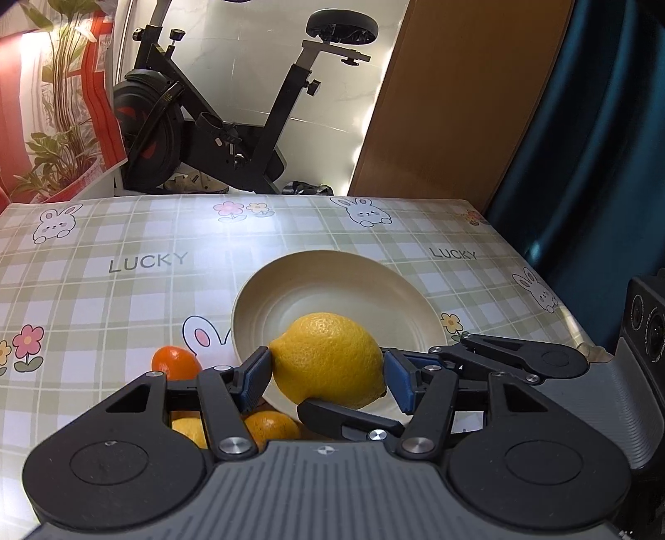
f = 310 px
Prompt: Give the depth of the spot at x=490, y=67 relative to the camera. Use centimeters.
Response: 42.1 centimeters

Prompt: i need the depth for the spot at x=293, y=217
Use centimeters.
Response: 40.3 centimeters

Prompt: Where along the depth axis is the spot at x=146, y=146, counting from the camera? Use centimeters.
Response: 93.0 centimeters

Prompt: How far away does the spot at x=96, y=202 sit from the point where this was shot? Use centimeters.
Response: 34.3 centimeters

